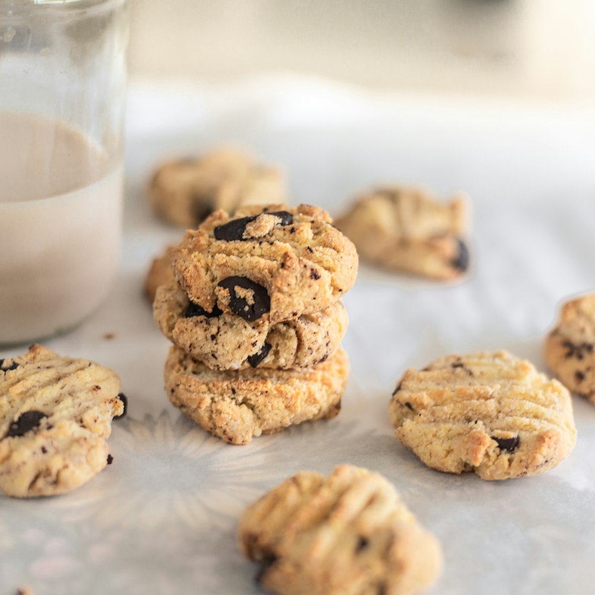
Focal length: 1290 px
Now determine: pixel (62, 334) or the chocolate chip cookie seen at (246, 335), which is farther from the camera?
Pixel (62, 334).

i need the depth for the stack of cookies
0.353 m.

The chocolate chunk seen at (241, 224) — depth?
0.370 m.

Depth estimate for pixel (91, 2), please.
0.389 m.

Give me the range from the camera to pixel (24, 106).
0.402 m.

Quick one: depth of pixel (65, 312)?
0.415 m.

